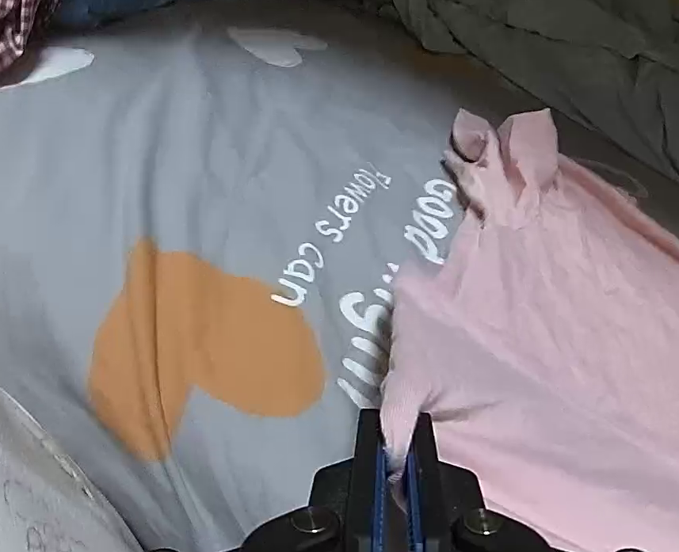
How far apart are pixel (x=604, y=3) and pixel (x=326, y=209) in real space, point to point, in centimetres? 90.3 cm
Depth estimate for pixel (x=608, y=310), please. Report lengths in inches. 11.6 in
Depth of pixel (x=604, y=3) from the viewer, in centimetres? 78.6 cm
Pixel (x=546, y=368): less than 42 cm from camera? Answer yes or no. yes
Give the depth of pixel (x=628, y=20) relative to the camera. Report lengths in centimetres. 76.5 cm
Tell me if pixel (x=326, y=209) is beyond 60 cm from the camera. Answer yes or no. no
